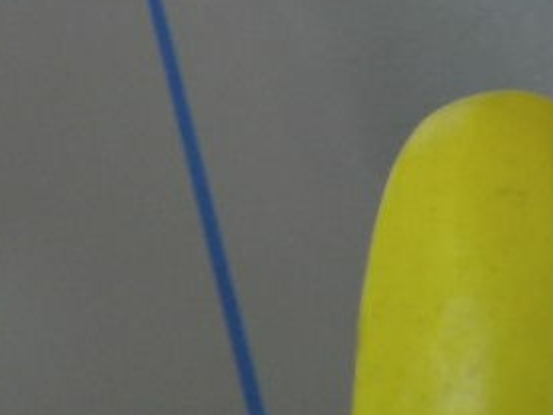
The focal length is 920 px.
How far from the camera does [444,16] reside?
517mm

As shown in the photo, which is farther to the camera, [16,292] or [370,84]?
[16,292]

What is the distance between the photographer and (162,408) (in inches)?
21.53

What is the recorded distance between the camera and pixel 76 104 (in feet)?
2.023

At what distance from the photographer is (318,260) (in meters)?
0.523

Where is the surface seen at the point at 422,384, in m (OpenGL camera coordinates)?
(0.022, -0.027, -0.143)

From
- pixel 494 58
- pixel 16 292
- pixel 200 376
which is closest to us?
pixel 494 58

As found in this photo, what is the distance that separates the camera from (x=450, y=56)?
511 mm

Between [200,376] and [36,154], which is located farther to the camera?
[36,154]

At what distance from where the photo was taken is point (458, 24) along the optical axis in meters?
0.513

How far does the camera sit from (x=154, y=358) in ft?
1.821

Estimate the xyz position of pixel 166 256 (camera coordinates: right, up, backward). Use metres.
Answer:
(-0.064, -0.028, -0.565)

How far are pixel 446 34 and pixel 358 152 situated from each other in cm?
8.5

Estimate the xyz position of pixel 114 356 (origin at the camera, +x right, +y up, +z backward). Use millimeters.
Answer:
(-93, -85, -567)

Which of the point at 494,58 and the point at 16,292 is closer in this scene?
the point at 494,58

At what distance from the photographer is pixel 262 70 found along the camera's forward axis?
22.12 inches

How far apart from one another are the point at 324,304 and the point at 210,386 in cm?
8.0

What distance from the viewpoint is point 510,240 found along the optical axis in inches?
5.99

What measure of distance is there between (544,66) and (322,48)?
0.135 m

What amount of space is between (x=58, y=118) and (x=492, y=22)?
29.0cm

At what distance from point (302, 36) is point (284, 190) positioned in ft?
0.312

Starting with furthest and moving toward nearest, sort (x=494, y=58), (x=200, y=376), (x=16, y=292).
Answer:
(x=16, y=292) > (x=200, y=376) > (x=494, y=58)

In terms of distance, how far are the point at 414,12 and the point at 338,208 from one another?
12.3 cm
